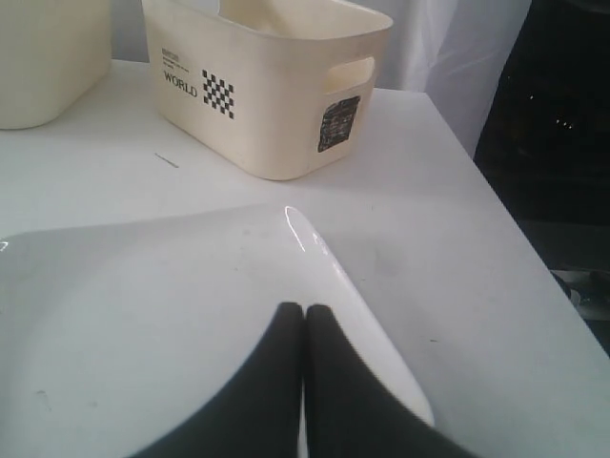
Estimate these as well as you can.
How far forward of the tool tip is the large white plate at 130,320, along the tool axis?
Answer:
16.8cm
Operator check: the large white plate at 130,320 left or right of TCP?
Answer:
Left
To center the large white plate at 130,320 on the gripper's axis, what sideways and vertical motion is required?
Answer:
11.3cm to the left / 10.6cm down
